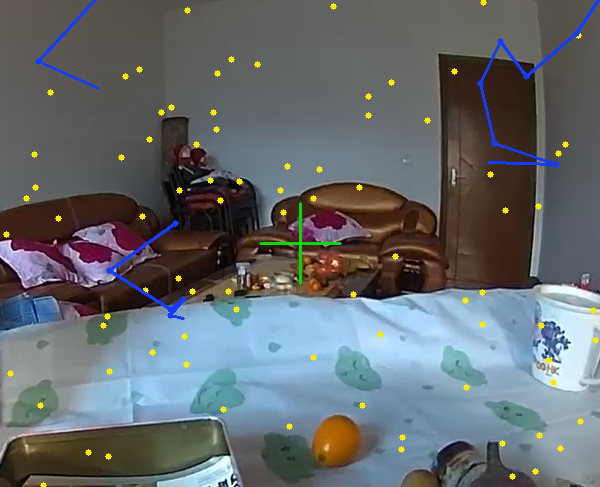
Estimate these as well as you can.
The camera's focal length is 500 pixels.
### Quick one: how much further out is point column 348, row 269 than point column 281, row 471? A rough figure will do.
2.1 m

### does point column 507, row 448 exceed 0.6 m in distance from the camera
no

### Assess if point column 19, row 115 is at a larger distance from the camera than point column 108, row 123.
no

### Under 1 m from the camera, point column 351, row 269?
no

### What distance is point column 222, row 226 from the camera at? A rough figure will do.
4.2 m

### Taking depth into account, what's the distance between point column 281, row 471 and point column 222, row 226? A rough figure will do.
4.0 m

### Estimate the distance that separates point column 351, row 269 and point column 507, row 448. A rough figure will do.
2.2 m

